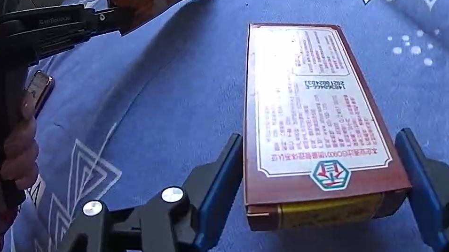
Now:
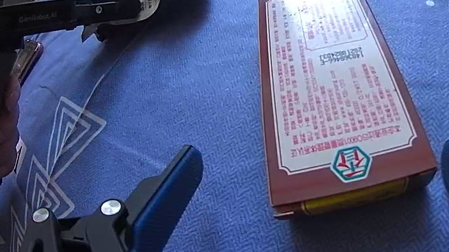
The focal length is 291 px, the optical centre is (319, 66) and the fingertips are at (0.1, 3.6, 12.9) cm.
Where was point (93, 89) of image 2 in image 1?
[106, 137]
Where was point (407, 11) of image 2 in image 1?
[404, 73]
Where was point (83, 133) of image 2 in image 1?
[101, 180]
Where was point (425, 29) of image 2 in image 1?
[419, 94]
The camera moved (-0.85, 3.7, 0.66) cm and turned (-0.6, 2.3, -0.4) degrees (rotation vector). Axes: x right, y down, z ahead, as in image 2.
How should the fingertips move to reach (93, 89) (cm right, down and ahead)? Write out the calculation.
Match in image 1: (106, 137)
Lens distortion: too large to triangulate
Estimated depth ≈ 17.2 cm
Right of the camera ≈ -17.3 cm
Down from the camera ≈ 1.8 cm
From the fingertips = (right, down, depth) − fingertips = (-17.3, 1.8, 17.2) − (0.1, 3.6, 12.9) = (-17.4, -1.8, 4.3) cm
Between the fingers? no
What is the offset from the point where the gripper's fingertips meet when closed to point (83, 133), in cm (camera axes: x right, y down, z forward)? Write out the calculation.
Match in image 1: (101, 180)
Lens distortion: too large to triangulate
Estimated depth ≈ 15.0 cm
Right of the camera ≈ -16.6 cm
Down from the camera ≈ 4.7 cm
From the fingertips = (right, down, depth) − fingertips = (-16.6, 4.7, 15.0) − (0.1, 3.6, 12.9) = (-16.7, 1.1, 2.1) cm
Between the fingers? no
